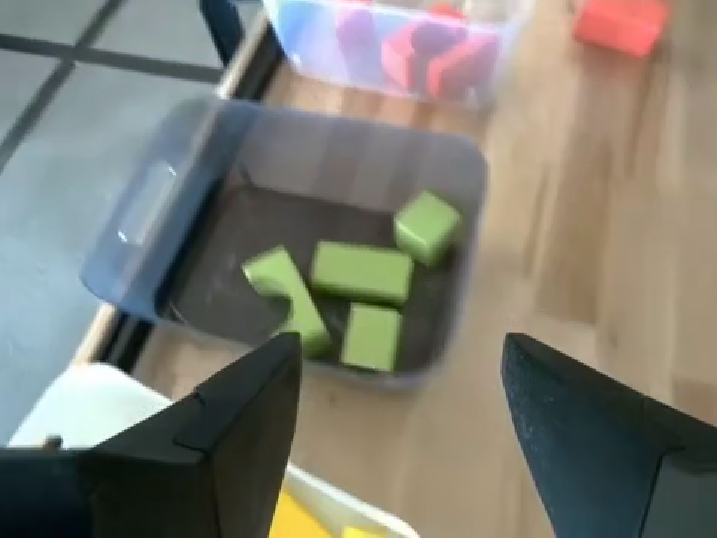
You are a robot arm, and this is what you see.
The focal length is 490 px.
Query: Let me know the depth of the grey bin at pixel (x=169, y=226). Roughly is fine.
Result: It's about 32 cm away.
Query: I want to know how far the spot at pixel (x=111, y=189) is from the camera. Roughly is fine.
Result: The camera is 140 cm from the spot at pixel (x=111, y=189).
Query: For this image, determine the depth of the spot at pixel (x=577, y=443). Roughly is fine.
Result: It's roughly 8 cm from the lens.
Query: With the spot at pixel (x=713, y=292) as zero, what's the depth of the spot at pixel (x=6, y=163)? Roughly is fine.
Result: 119 cm farther.
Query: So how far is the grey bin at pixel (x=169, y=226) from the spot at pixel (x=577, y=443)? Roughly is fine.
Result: Roughly 29 cm in a straight line.
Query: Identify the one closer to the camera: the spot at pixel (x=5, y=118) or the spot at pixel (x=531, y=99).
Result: I'd say the spot at pixel (x=531, y=99).
